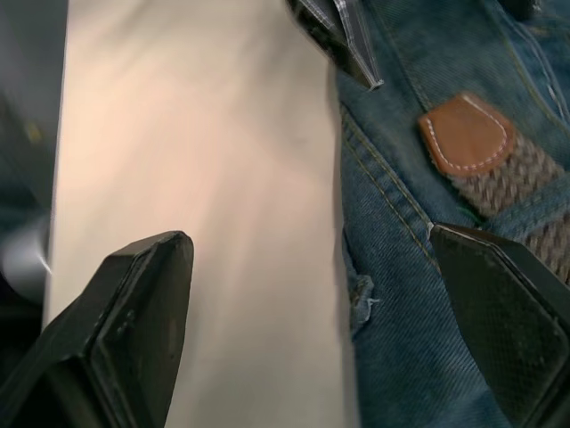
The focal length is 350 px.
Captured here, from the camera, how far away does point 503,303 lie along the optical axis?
67mm

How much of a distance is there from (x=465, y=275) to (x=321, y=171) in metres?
0.097

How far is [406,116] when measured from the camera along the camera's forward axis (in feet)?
0.554

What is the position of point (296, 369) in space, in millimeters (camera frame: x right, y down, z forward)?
(4, 57, 124)

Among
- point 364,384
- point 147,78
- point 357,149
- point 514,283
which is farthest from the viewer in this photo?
point 147,78

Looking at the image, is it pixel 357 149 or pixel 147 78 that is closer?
pixel 357 149

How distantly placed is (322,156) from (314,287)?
67mm

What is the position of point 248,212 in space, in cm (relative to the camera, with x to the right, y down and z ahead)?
(-1.8, 0.0, 16.5)

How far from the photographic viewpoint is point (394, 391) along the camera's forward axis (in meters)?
0.111

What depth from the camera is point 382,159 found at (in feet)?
0.512

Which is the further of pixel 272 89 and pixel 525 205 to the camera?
pixel 272 89

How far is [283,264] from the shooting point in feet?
0.489

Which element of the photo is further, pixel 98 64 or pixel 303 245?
pixel 98 64

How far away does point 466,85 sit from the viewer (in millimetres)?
169

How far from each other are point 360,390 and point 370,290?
34 millimetres

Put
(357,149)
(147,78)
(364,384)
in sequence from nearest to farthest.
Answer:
1. (364,384)
2. (357,149)
3. (147,78)

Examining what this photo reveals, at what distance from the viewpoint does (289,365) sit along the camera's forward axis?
0.412 ft

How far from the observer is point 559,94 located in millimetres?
156

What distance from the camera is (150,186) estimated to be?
0.182 m

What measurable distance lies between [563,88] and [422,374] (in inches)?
5.77

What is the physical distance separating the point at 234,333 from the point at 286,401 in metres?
0.031

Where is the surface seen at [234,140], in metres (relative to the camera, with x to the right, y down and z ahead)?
(-0.028, -0.039, 0.189)

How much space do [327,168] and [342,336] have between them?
0.078 m
